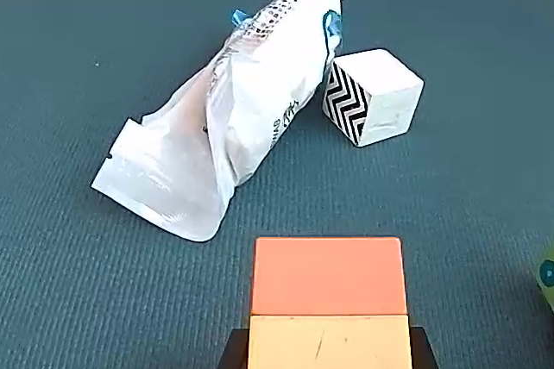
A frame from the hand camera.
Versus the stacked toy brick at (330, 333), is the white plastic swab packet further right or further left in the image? Left
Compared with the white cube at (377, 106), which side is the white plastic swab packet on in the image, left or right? Left
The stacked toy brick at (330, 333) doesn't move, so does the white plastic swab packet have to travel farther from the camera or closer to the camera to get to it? Closer
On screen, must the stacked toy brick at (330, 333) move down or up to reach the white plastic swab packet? Up
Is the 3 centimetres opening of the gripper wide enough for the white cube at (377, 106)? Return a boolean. False
